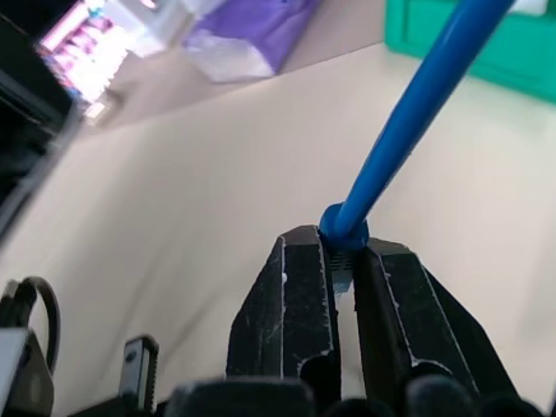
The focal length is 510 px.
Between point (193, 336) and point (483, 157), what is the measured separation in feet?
0.559

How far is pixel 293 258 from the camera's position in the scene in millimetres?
87

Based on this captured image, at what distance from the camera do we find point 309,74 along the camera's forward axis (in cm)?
34.1

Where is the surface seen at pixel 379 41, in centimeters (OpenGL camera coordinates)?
(6.1, 10.1, -30.8)

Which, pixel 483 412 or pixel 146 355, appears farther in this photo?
pixel 146 355

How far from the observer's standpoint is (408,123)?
0.241 feet

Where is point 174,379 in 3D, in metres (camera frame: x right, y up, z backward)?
(-0.054, -0.088, -0.258)

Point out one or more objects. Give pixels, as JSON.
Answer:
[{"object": "blue cable", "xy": [435, 98]}]

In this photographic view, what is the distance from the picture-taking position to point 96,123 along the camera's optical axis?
2.024 ft

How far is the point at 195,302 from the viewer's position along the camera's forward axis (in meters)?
0.284

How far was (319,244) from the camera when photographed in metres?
0.092

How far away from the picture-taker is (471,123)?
0.225m

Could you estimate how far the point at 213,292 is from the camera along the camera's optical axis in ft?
0.914

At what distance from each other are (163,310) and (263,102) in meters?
0.160

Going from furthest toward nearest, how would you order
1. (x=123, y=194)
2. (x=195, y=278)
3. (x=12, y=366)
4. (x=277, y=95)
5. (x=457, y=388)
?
(x=123, y=194)
(x=277, y=95)
(x=195, y=278)
(x=12, y=366)
(x=457, y=388)

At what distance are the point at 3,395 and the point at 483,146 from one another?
194 mm

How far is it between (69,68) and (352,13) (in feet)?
2.513

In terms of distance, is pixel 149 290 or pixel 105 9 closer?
pixel 149 290
